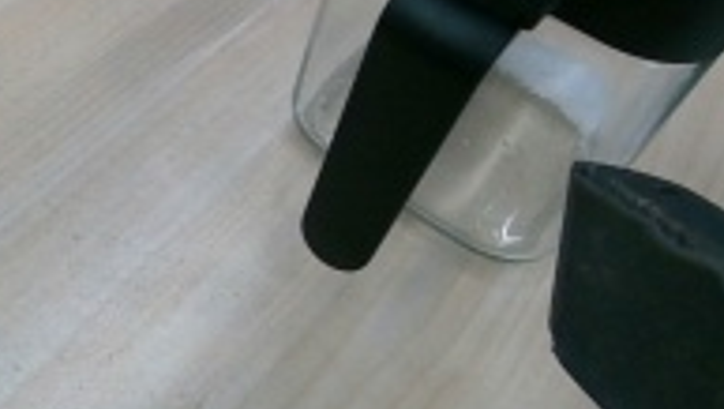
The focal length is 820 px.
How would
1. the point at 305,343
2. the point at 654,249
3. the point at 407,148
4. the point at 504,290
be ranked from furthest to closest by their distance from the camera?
the point at 504,290 → the point at 305,343 → the point at 407,148 → the point at 654,249

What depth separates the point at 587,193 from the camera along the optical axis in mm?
99

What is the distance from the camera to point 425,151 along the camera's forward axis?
0.142 meters

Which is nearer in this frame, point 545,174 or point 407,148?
point 407,148

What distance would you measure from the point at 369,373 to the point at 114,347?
52 millimetres

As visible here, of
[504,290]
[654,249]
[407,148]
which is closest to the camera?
[654,249]

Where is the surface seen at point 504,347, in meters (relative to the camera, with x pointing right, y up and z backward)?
(0.029, -0.030, -0.187)

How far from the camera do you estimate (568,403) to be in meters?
0.183

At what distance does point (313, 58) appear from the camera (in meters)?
0.190

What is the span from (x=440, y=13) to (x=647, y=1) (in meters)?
0.037

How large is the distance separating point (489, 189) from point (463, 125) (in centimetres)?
1.7

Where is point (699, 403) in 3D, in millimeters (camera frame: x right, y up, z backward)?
(30, -18, -84)

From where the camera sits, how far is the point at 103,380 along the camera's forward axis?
0.506 feet

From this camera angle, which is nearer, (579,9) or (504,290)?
(579,9)

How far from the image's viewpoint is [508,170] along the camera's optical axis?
0.591 ft

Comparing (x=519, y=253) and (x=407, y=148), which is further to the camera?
(x=519, y=253)

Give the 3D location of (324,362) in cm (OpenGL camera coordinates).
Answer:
(-0.8, -3.2, -17.2)

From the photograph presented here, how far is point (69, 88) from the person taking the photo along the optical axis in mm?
195

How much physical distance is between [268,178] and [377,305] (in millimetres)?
40

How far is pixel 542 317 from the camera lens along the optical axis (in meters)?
0.194

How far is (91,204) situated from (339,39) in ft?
0.217

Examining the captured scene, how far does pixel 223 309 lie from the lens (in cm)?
17.1

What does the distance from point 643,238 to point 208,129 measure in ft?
0.424
